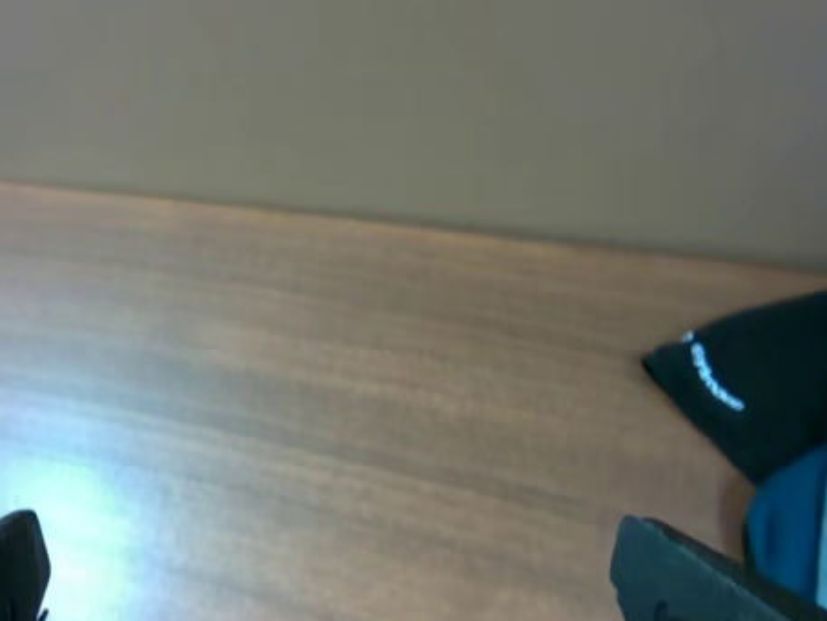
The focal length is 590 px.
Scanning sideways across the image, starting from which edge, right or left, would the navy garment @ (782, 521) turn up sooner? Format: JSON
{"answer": "right"}
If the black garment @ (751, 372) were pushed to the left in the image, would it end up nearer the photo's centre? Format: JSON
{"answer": "yes"}
